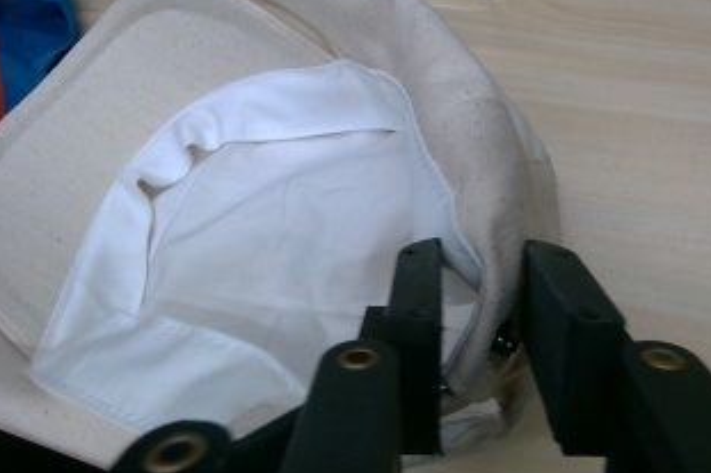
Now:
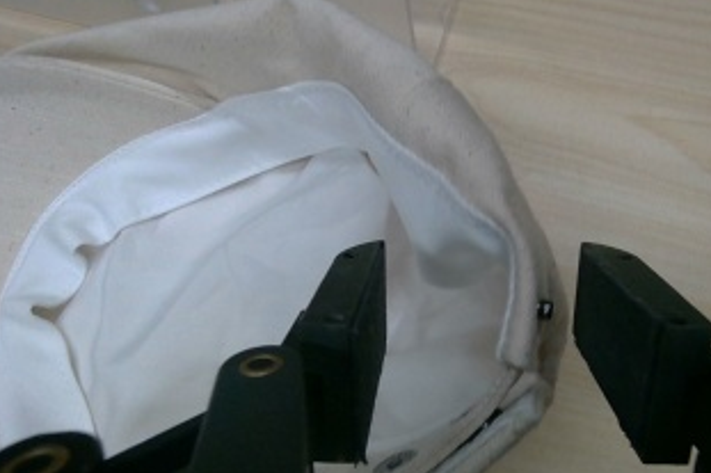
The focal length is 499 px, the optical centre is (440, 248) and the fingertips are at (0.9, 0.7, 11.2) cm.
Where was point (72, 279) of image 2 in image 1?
[177, 170]
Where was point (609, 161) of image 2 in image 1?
[666, 25]
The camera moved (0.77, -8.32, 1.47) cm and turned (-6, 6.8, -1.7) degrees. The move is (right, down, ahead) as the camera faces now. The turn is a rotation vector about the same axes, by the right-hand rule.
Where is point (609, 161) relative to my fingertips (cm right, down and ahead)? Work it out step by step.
In image 1: (666, 25)
Lens distortion: small
Corrected for the turn = (666, 25) rotated by (6, -6.8, 1.7) degrees = (615, -22)
Parallax in y = -22 − 161 = -183 px
Pixels from centre = -22 − 248 = -270 px
Depth = (focal length × move down − pixels from centre × move ahead) ÷ parallax = (499 × (-8.32) − (-270) × 1.47) ÷ (-183) = (-4151.68 − (-396.9)) ÷ (-183) = -3754.78 ÷ (-183) = 20.5 cm
Right of the camera = (x − centre x) × depth ÷ focal length = (609 − 440) × 20.5 ÷ 499 = 6.9 cm
Down from the camera = (y − centre y) × depth ÷ focal length = (161 − 248) × 20.5 ÷ 499 = -3.6 cm
From the fingertips = (right, down, depth) − fingertips = (6.9, -3.6, 20.5) − (0.9, 0.7, 11.2) = (6.0, -4.3, 9.3) cm
Between the fingers? no
